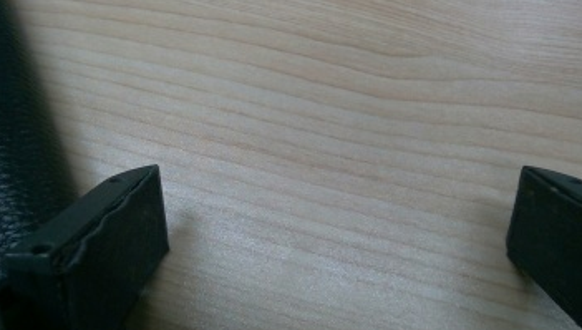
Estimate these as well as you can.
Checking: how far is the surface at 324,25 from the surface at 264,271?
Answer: Roughly 88 millimetres
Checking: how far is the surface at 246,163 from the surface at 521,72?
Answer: Roughly 97 millimetres
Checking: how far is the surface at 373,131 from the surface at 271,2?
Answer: Roughly 67 millimetres
